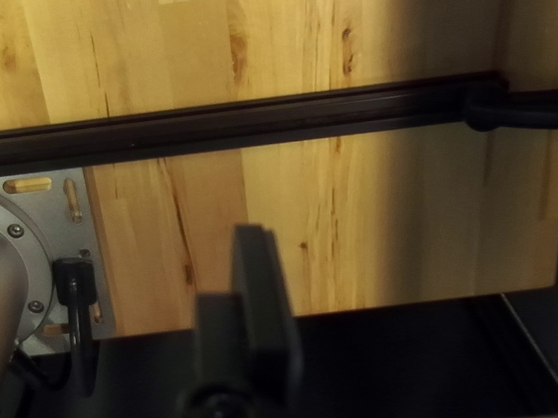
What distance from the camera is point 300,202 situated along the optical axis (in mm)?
482

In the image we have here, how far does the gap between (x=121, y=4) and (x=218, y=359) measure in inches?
13.17

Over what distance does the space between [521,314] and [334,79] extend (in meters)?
0.359

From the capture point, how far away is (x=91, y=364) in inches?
19.19

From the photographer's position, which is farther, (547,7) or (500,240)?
(500,240)

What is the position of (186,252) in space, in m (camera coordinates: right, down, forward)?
(-0.058, 0.027, 0.487)

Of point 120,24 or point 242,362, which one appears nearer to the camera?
point 242,362

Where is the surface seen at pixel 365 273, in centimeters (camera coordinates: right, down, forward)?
(5.4, 4.2, 51.2)

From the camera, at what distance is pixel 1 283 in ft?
1.347

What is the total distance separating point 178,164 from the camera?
45.9cm

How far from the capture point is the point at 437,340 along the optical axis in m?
0.671

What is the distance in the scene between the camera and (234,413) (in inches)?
3.96

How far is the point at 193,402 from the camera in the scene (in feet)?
0.335

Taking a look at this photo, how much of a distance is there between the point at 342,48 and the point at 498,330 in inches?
13.90

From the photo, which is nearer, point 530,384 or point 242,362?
point 242,362

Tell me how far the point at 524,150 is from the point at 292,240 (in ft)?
0.473

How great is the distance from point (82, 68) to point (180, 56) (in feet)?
0.177

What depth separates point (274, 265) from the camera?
129 millimetres

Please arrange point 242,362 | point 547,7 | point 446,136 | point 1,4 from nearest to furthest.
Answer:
1. point 242,362
2. point 1,4
3. point 547,7
4. point 446,136

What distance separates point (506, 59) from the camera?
45.7 cm

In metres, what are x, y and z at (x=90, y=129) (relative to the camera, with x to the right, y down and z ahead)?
(-0.107, -0.045, 0.439)

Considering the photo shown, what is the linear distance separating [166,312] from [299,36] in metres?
0.193

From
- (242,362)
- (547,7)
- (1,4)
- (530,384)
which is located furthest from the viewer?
(530,384)
